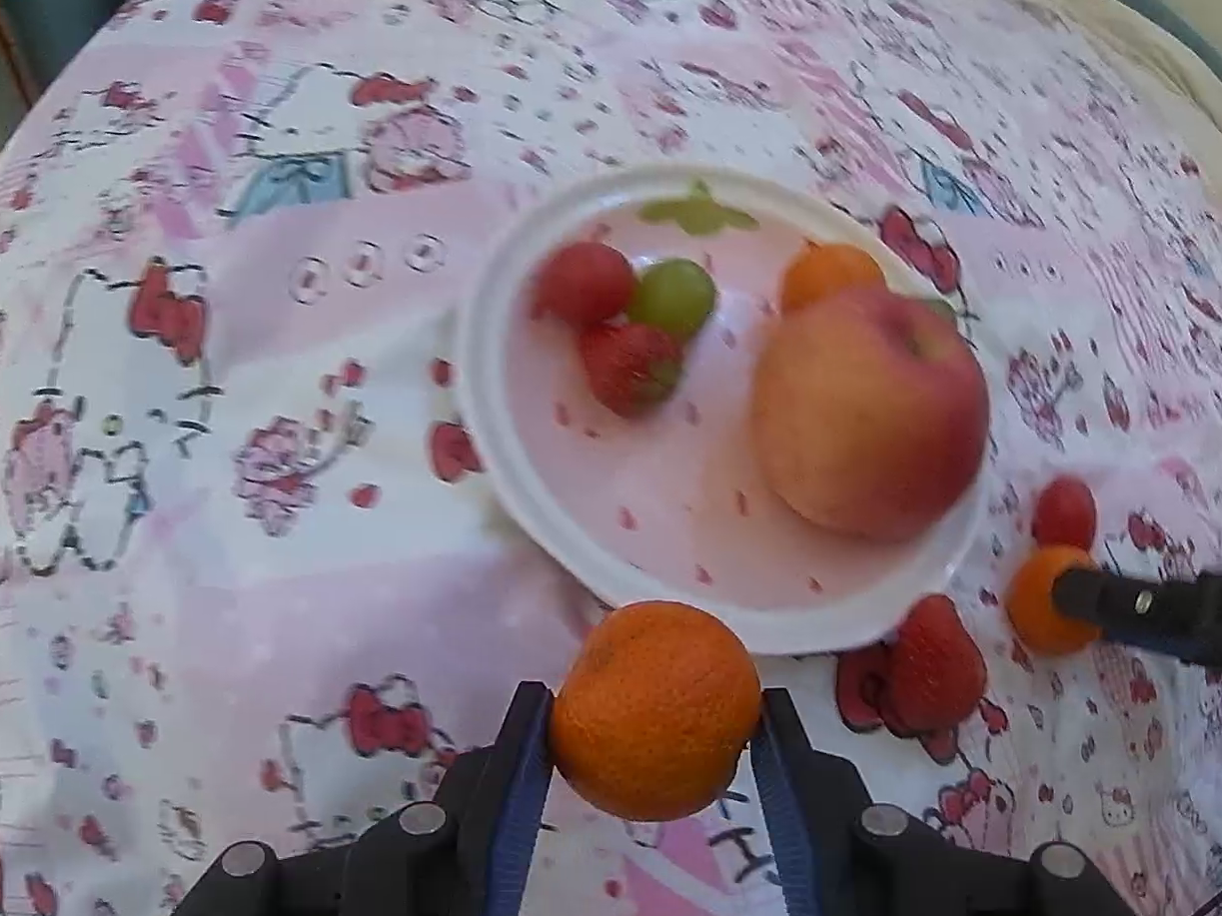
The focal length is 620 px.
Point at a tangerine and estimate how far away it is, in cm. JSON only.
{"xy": [654, 715], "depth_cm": 9.8}
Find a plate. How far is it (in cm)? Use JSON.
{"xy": [654, 507], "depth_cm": 20.1}
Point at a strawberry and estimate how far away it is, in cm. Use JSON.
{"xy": [937, 665], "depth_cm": 17.0}
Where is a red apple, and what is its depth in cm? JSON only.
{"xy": [871, 404], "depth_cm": 15.6}
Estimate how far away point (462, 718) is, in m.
0.158
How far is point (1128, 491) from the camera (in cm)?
23.8
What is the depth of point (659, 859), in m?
0.161
